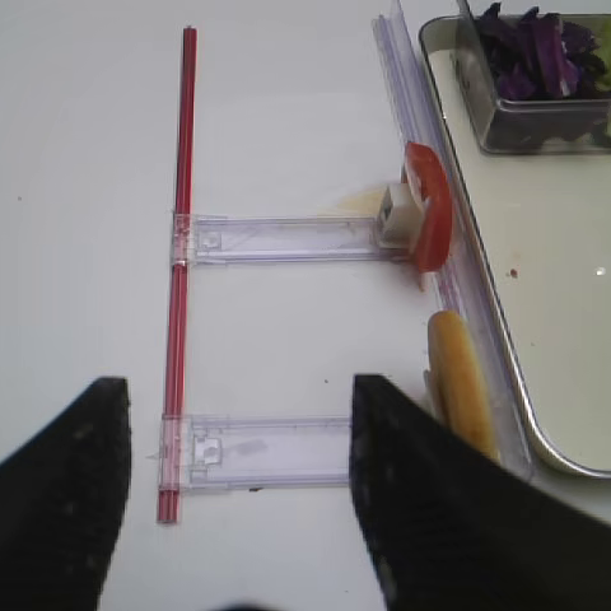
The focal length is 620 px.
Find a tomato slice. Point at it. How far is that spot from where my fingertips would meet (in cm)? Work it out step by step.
Where the fingertips would meet: pixel (242, 420), depth ≈ 12.1 cm
Tomato slice: pixel (423, 166), depth ≈ 35.5 cm
Forward = object depth - fingertip depth = 35.5 - 12.1 = 23.4 cm
Right of the fingertips ≈ 10.5 cm
Down from the fingertips ≈ -9.1 cm
Total distance = √(forward² + right² + down²) = √(23.4² + 10.5² + (-9.1)²) = 27.2 cm
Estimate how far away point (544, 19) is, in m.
0.45
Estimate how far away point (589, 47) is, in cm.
45.1
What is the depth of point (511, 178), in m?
0.43
